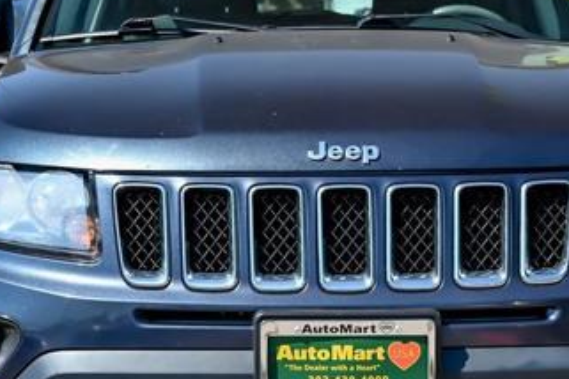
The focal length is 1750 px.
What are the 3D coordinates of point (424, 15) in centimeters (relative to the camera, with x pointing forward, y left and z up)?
(491, -39, 49)

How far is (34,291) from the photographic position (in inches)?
141

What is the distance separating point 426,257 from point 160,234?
544 millimetres

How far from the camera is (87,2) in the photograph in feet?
16.5

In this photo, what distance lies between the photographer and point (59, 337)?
354cm

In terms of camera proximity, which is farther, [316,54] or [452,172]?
[316,54]

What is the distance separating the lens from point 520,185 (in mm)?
3577

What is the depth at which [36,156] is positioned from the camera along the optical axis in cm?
369

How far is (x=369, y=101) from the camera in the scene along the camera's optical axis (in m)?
3.76

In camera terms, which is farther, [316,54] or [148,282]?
[316,54]

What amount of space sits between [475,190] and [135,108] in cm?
76

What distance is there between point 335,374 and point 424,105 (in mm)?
640

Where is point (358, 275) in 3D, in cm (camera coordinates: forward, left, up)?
(355, -15, -17)

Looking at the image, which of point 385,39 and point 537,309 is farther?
point 385,39

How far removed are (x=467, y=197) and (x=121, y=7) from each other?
1.77m

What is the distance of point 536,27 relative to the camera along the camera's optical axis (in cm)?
503

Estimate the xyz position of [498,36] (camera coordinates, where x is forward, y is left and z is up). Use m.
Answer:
(4.75, -0.58, 0.42)

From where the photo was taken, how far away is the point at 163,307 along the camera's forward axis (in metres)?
3.52

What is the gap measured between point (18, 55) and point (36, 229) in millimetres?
1098

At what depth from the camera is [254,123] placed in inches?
144

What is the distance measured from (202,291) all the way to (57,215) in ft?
1.22
